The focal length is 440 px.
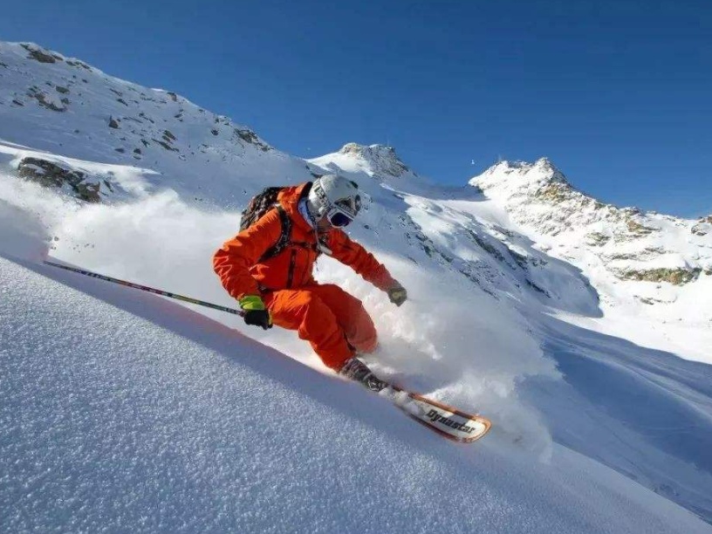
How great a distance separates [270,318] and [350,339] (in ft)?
3.53

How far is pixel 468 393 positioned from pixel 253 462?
2.59 m

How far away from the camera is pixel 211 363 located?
8.87 feet

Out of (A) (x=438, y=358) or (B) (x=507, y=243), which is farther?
(B) (x=507, y=243)

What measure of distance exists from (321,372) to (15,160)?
15.0m

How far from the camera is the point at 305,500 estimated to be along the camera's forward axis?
1766mm

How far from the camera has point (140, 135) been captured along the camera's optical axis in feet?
84.4

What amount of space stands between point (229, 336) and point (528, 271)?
64.9 m

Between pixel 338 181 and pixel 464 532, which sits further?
pixel 338 181

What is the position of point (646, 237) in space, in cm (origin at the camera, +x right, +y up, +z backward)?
(5191, 522, -7679)

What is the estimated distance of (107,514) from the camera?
52.7 inches

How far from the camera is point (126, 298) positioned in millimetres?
3734

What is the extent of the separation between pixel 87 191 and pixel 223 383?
1424 cm

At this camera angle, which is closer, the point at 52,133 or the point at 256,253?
the point at 256,253

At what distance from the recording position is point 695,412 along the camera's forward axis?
896cm

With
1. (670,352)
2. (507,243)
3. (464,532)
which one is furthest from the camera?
(507,243)

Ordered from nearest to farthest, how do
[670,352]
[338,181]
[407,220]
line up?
[338,181]
[670,352]
[407,220]

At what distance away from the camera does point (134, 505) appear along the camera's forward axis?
1.41m

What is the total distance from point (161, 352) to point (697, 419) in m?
10.4

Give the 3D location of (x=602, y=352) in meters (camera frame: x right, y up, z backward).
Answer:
(11.42, -3.94, -19.92)

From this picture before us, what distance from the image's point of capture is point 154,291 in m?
4.33

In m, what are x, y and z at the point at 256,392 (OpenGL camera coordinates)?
(-0.57, -0.72, -2.51)

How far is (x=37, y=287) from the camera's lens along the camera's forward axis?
2955 millimetres
